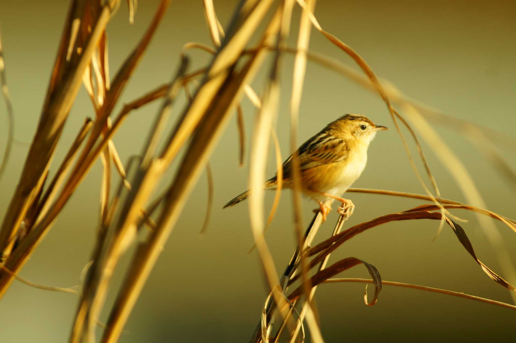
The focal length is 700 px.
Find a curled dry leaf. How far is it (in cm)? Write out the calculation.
Location: (339, 269)
Edge pixels: (289, 282), (379, 275)
Apparent span = √((379 − 289)² + (282 − 275)²) = 90 px
Physical span ≈ 5.0 cm
Distance = focal length × physical span ÷ apparent span = 700 × 5.0 ÷ 90 = 38.9 cm
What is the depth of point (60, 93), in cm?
38.1
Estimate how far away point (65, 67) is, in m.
0.386
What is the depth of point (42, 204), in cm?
38.8
